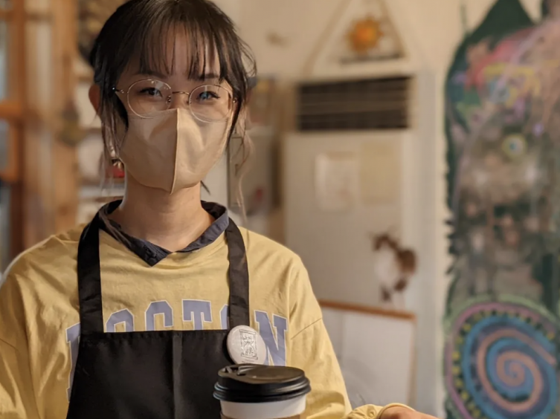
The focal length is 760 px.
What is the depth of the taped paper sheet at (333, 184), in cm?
321.9
